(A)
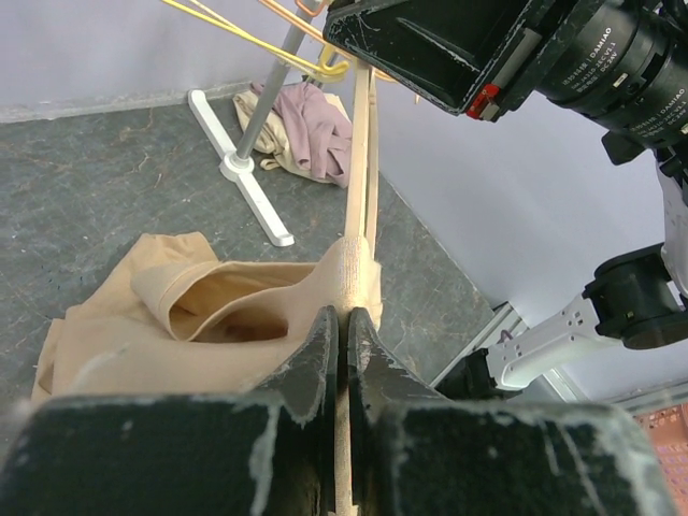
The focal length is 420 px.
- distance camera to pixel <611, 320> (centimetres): 45.8
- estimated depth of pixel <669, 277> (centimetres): 44.1
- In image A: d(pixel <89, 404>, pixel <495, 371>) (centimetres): 65.0
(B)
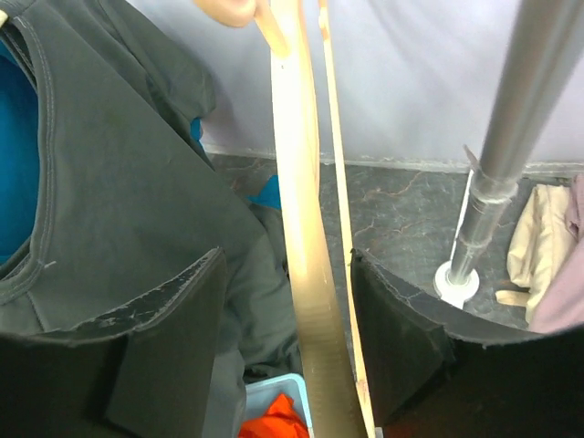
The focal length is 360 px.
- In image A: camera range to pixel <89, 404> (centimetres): 3.4
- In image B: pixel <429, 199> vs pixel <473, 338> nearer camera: pixel <473, 338>
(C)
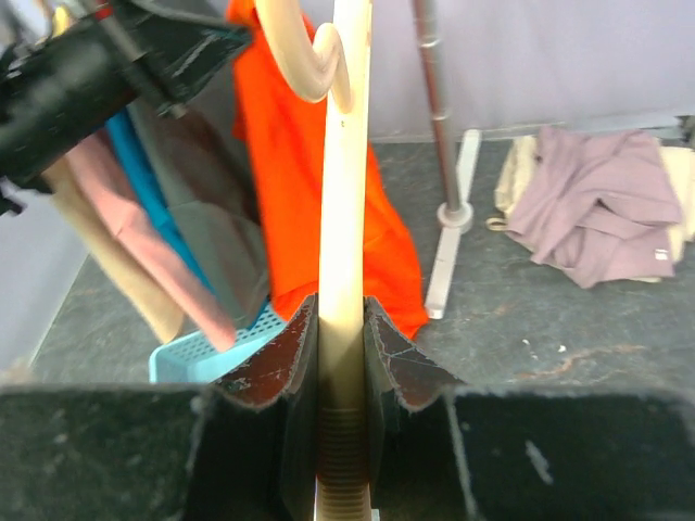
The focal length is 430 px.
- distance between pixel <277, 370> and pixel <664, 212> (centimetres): 67.7
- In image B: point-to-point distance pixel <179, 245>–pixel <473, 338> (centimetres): 34.6
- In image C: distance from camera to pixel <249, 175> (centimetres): 53.6
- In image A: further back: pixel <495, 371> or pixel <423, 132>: pixel <423, 132>
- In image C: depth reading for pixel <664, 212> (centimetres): 58.1
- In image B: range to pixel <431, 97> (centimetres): 44.0
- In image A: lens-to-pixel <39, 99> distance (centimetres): 62.9
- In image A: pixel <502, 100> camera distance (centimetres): 21.1
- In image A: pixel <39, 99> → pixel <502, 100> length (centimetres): 70.8
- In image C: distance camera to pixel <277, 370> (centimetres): 8.5
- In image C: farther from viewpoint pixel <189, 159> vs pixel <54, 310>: pixel <54, 310>
